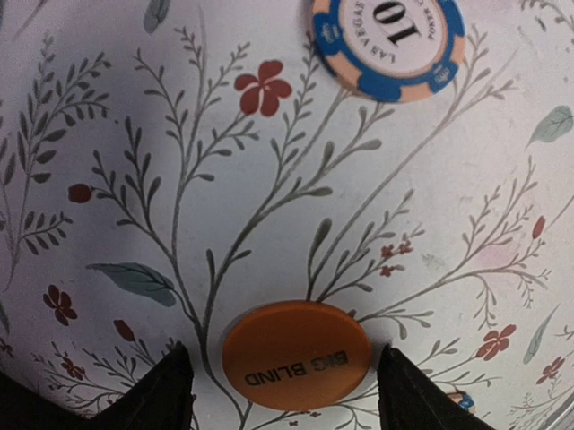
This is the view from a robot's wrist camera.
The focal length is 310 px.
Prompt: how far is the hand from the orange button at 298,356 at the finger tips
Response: Distance is 0.3 in.

